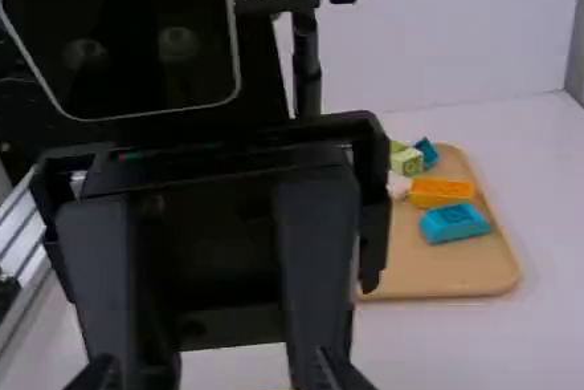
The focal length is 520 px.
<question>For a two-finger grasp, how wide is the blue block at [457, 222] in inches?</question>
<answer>Roughly 1.4 inches.</answer>
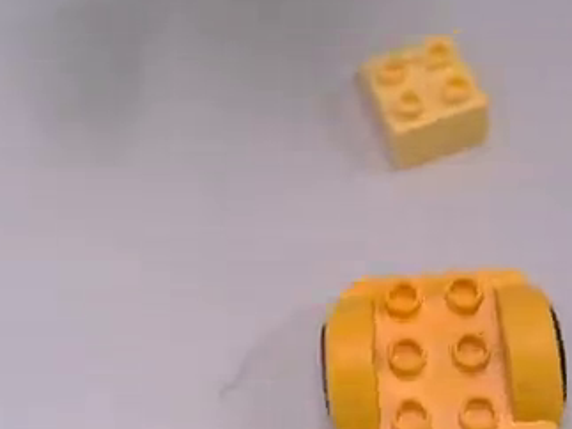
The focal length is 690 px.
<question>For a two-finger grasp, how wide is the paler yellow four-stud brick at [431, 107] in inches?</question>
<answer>Roughly 1.3 inches.</answer>
